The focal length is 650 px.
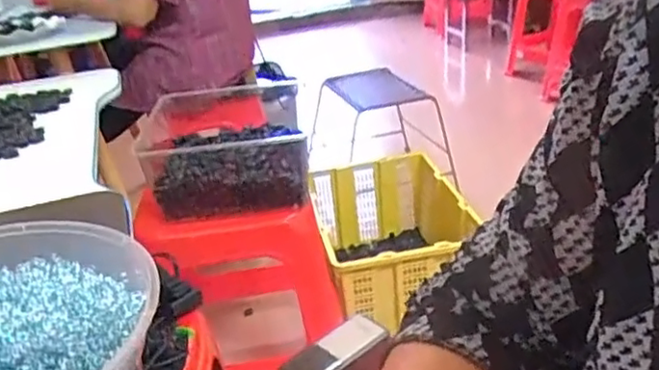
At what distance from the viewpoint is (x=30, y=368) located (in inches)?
14.16

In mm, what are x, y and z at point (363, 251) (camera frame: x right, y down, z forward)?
(96, 188, 1811)

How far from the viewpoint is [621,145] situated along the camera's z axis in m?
0.229

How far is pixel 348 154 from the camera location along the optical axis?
249.0 centimetres

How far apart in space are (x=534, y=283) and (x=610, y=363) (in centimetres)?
6.0

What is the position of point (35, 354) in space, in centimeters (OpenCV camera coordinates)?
(-16.6, 9.6, 36.5)

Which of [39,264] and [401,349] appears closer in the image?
[401,349]

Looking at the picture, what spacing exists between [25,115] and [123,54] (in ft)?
1.820

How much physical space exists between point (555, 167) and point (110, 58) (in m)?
1.585

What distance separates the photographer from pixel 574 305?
275 mm

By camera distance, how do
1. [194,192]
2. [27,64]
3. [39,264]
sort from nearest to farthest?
[39,264] < [194,192] < [27,64]

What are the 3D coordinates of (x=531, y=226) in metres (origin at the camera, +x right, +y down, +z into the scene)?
(0.087, 0.018, 0.278)

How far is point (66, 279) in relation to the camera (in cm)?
42.5

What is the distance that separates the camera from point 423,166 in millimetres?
1675

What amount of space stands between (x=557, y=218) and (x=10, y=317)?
12.47 inches

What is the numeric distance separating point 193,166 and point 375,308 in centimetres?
51.1

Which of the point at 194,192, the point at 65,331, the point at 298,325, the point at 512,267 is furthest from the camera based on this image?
the point at 298,325

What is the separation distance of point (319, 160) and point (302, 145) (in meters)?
1.282

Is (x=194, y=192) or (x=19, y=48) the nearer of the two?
(x=194, y=192)

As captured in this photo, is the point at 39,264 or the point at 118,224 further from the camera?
the point at 118,224

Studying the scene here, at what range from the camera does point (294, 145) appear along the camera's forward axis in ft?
3.616

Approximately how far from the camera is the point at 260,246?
1.115 meters

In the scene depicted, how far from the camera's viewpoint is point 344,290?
136.6 centimetres
